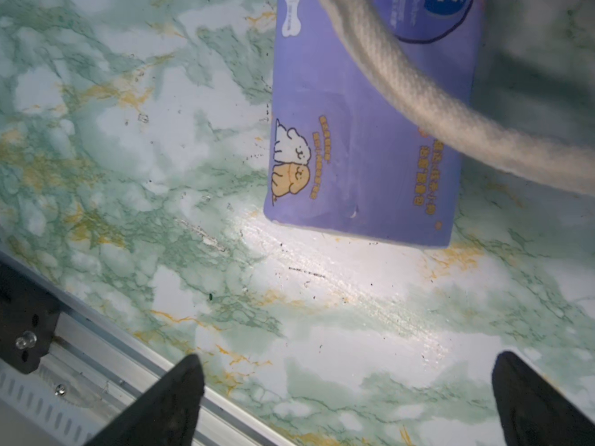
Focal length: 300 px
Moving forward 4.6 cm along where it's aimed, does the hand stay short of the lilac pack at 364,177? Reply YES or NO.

YES

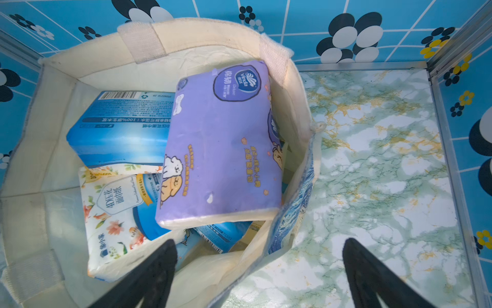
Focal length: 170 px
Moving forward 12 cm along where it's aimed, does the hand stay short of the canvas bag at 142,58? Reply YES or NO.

YES

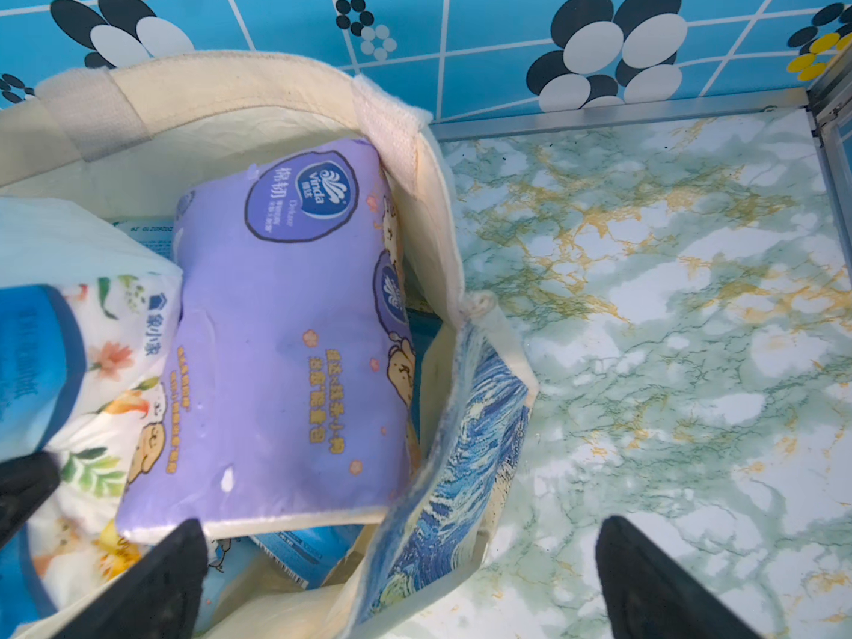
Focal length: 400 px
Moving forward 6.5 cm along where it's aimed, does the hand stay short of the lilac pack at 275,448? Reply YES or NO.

NO

